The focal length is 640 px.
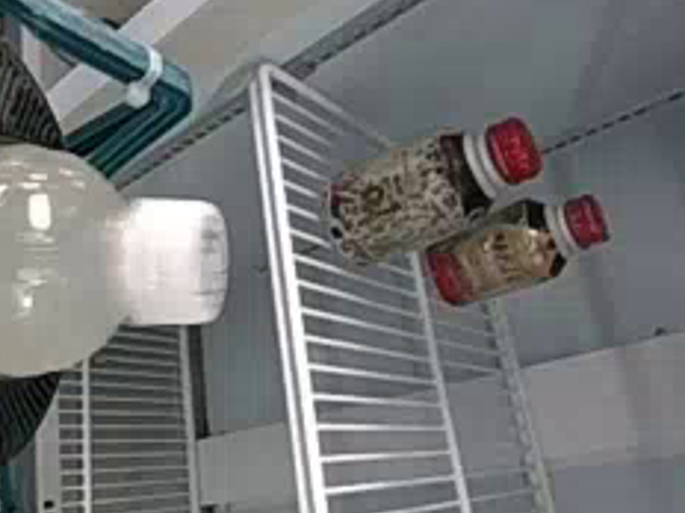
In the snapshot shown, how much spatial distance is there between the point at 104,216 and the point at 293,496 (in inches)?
26.95

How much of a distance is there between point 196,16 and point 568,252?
1.017 feet

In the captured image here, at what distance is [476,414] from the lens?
0.635 meters

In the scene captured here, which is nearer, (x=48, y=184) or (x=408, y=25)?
(x=48, y=184)

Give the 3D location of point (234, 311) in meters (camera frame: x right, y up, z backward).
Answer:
(-0.157, -0.078, -0.911)

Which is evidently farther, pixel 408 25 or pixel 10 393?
pixel 408 25

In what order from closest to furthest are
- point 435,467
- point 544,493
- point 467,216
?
point 467,216, point 544,493, point 435,467

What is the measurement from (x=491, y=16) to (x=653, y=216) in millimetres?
272

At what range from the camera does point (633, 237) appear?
0.615 m

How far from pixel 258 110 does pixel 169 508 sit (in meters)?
0.598

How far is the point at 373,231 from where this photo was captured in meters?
0.406

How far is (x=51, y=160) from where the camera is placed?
0.140 m

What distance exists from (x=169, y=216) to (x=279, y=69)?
31.1 centimetres

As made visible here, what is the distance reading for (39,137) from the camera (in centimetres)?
15.5

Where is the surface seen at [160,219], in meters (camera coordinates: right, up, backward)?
(-0.044, 0.009, -0.151)

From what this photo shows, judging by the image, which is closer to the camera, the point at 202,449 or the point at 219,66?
the point at 219,66

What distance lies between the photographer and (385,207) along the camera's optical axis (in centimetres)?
39.7

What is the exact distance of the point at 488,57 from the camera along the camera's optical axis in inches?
19.24

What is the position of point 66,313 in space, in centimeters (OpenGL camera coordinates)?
(-6.2, -1.3, -13.8)

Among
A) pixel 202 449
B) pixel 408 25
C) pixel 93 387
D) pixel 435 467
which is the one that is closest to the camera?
pixel 408 25

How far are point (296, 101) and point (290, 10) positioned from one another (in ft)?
0.254

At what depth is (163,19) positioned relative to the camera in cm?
41.2

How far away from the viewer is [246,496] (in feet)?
2.629
